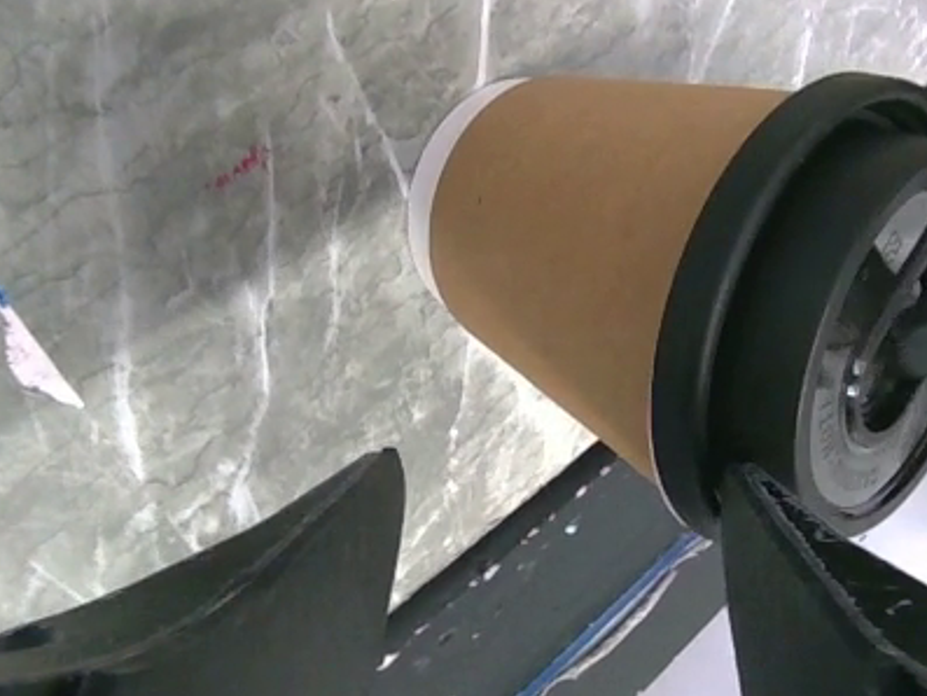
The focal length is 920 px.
The tan cup at (559, 190) is located 0.053 meters from the end effector's fingertips.
